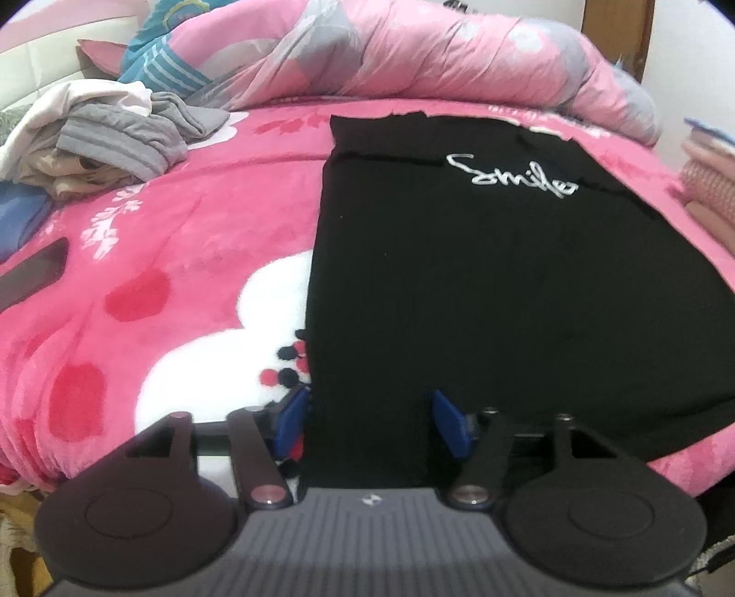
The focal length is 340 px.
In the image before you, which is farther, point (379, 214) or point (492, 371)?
point (379, 214)

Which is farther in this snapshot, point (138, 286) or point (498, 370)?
point (138, 286)

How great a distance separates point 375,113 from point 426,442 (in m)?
0.54

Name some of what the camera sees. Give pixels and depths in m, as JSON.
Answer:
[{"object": "pink fleece blanket", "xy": [184, 239], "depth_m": 0.250}, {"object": "black garment", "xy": [482, 284], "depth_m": 0.223}]

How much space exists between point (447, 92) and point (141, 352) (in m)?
0.71

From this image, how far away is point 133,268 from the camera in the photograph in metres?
0.22

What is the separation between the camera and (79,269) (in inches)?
8.77

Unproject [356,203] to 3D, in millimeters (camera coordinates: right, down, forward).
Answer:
(-12, -99, 291)

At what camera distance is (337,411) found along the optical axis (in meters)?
0.15

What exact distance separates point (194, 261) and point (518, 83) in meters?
0.75

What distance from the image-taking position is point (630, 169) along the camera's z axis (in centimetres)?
49.7

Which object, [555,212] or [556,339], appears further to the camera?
[555,212]

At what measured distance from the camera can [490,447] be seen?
7.9 centimetres

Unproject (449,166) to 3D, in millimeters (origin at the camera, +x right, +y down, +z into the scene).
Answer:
(93, -176, 371)

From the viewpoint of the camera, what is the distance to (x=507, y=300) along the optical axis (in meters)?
0.21

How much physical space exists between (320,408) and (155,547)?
116 millimetres

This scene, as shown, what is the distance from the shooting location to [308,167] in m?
0.35

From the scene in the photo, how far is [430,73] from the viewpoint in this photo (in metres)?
0.55
